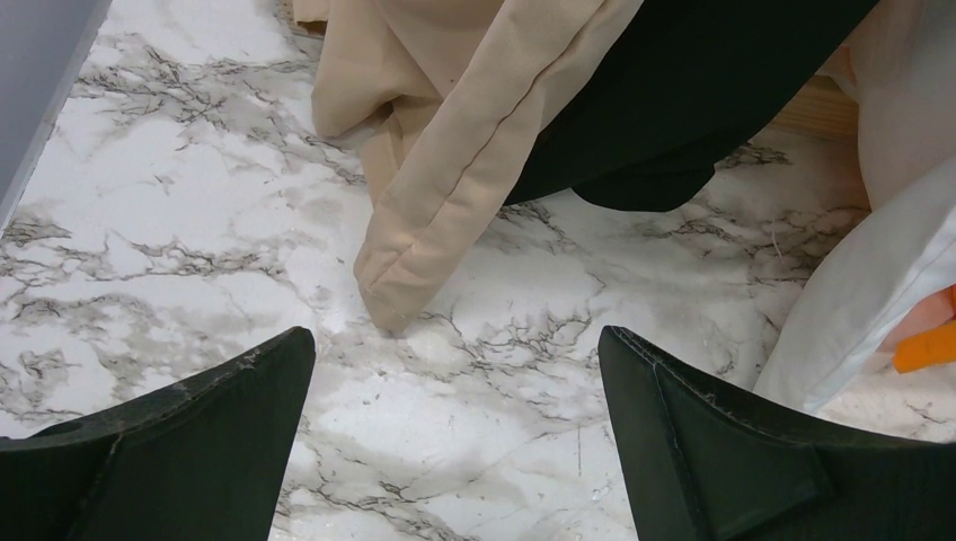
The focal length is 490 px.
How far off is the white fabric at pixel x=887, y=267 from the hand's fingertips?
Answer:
0.19 meters
